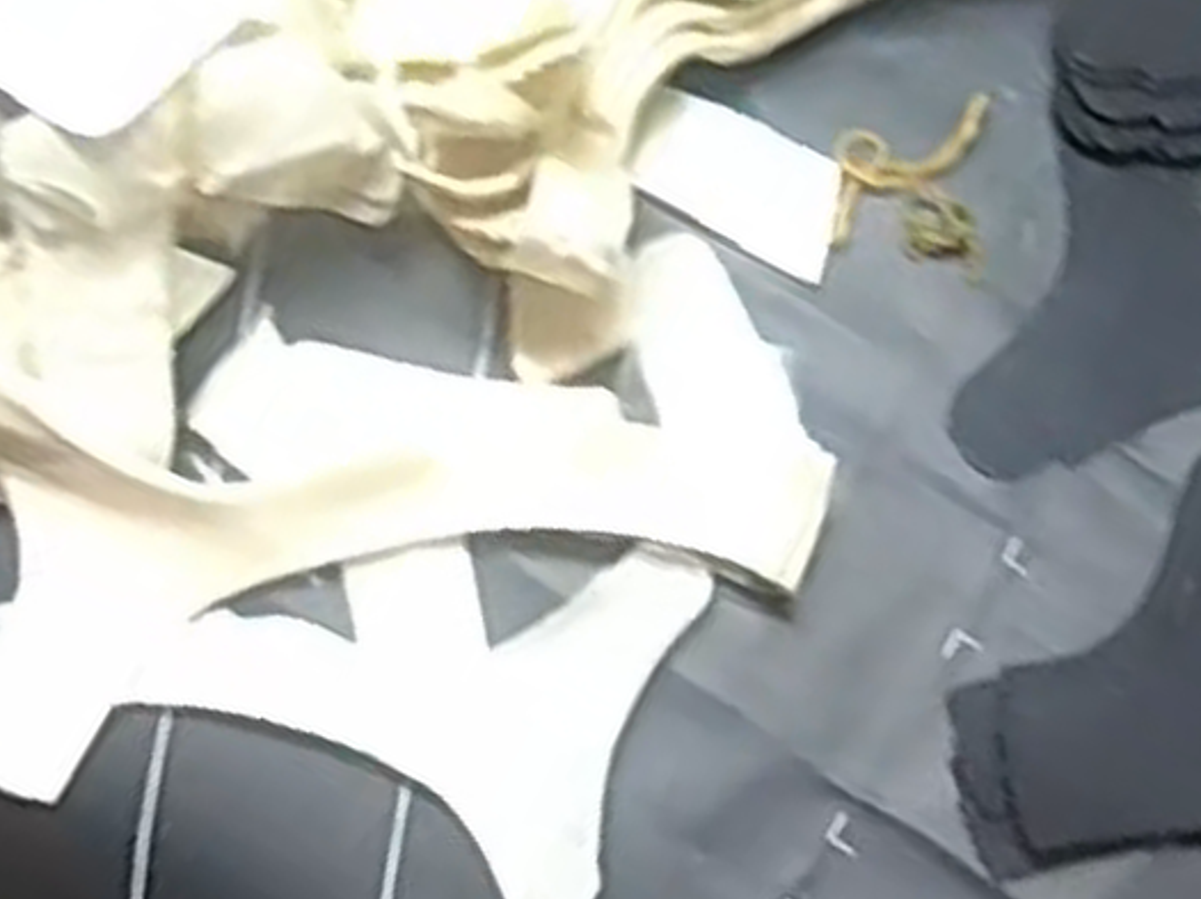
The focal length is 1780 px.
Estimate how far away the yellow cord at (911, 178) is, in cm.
41.3
